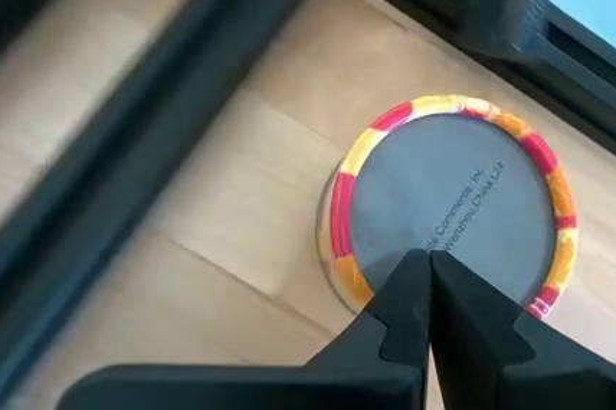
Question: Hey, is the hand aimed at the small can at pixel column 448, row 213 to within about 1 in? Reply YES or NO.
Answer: YES.

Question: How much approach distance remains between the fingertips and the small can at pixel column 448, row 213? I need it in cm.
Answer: 2.1 cm in the pointing direction.

